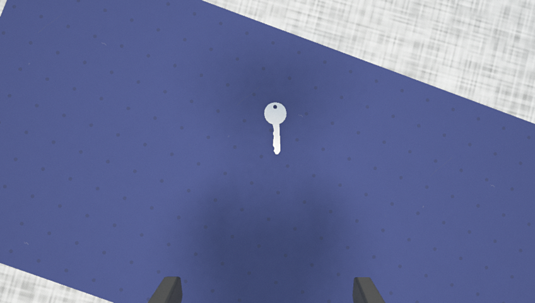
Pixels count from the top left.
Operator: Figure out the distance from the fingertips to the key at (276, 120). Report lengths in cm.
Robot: ~20.8 cm
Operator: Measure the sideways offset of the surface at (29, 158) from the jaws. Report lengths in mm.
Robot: 225 mm to the left
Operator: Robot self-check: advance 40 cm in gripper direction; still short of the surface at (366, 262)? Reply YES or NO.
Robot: NO
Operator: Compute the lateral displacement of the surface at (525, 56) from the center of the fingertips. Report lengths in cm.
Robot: 25.1 cm to the right
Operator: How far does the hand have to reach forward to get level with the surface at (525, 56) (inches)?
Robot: ~9.7 in
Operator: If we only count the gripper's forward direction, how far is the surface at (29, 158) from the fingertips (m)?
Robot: ~0.187 m
